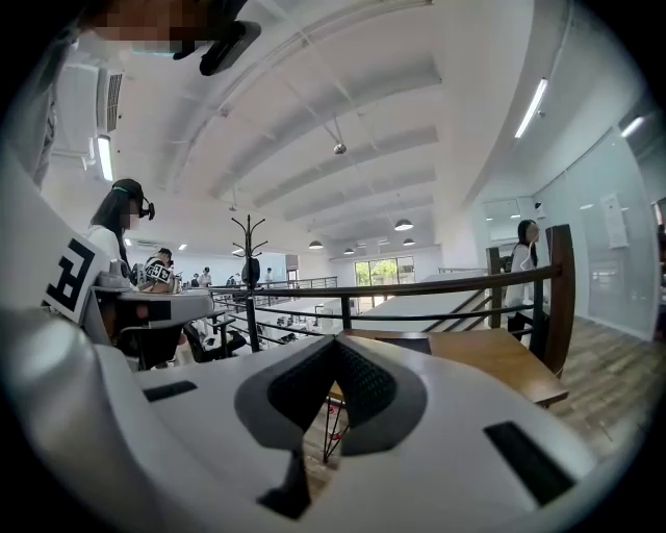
Question: the depth at the dark box located at [416, 345]?
A) 1.18 m
B) 2.23 m
C) 0.33 m
D) 0.63 m
Answer: D) 0.63 m

Question: depth from camera for the surface at [199, 195]
A) 3.91 m
B) 6.34 m
Answer: A) 3.91 m

Question: Is the surface at [439, 344] more distant from the camera than 0.3 m?
A) No
B) Yes
Answer: B) Yes

Question: I'm trying to tell which is farther from the camera, the surface at [390, 175] or the surface at [322, 226].
A) the surface at [322, 226]
B) the surface at [390, 175]
Answer: A) the surface at [322, 226]

Question: What distance is the surface at [430, 308] from the camera at?
A) 4.01 m
B) 2.32 m
C) 1.35 m
D) 0.78 m
Answer: B) 2.32 m

Question: How far away does the surface at [309, 166] sit from the point where this was shot?
A) 2.14 m
B) 3.83 m
Answer: B) 3.83 m

Question: For this image, determine the depth of the surface at [226, 143].
A) 2.44 m
B) 5.29 m
Answer: A) 2.44 m

